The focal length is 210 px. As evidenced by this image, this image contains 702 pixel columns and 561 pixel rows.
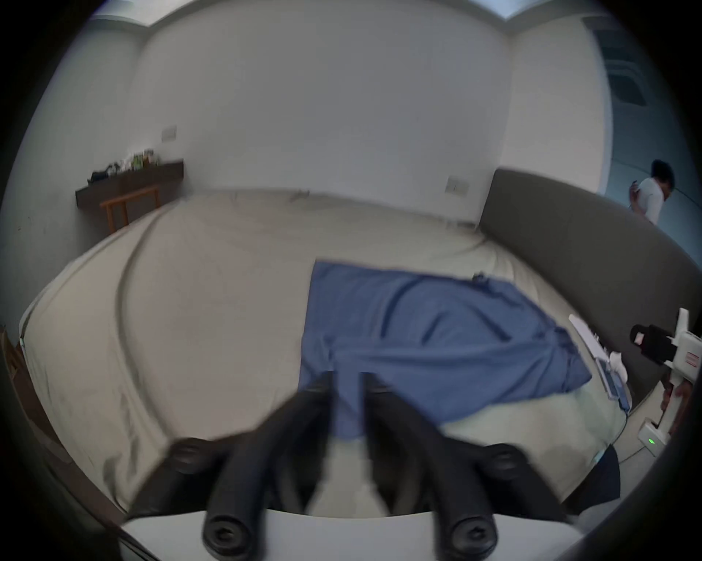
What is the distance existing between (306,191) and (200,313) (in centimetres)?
115.2

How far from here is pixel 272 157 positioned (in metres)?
1.115

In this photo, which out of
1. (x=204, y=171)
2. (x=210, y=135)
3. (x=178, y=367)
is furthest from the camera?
(x=204, y=171)

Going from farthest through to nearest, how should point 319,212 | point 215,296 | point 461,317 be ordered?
point 319,212 → point 461,317 → point 215,296

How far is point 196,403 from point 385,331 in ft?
0.977

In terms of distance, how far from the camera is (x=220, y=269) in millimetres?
402

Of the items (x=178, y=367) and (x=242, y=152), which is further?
(x=242, y=152)

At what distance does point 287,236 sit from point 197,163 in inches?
49.72

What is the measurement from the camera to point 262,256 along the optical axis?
479mm

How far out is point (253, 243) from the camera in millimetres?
532

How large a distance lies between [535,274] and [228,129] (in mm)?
1981

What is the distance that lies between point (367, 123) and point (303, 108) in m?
0.407

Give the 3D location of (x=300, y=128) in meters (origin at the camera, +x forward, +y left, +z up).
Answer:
(1.026, 0.309, 0.937)

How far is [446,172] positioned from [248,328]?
1427 millimetres

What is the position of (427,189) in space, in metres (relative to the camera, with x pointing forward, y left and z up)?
(1.240, -0.508, 0.615)

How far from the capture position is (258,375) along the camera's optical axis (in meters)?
0.231

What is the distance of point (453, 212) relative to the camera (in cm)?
131.9

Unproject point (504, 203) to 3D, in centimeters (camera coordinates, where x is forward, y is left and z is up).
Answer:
(101.7, -96.3, 48.8)

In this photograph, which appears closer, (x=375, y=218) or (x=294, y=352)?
(x=294, y=352)

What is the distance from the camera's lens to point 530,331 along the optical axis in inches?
14.94

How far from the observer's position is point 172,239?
483 millimetres

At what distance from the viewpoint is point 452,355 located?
0.289m

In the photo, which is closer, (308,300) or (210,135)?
(308,300)
